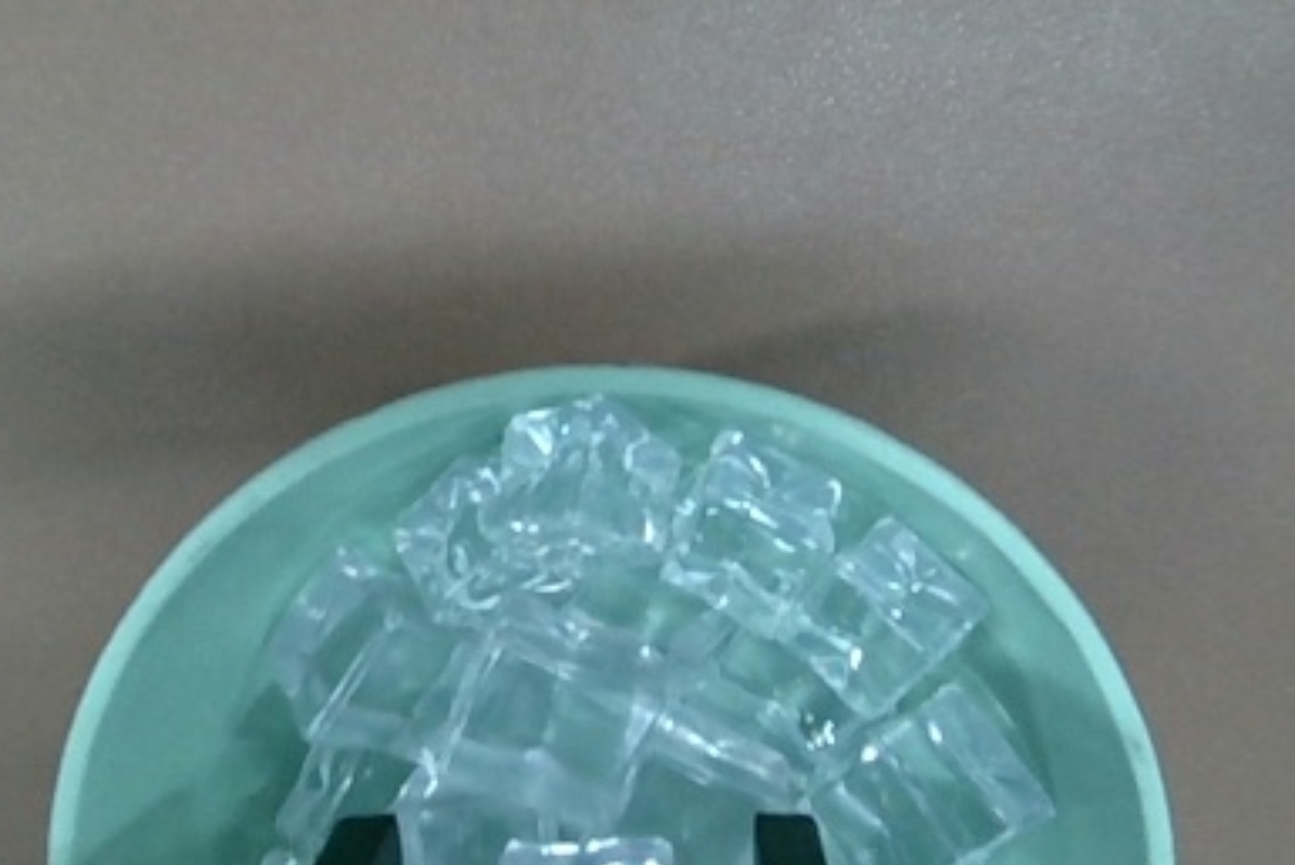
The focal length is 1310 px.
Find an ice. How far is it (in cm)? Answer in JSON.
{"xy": [889, 607], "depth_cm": 17.9}
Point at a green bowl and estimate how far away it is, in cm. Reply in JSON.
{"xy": [176, 758], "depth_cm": 17.0}
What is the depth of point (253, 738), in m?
0.180
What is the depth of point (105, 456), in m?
0.205
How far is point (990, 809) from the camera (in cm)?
17.7
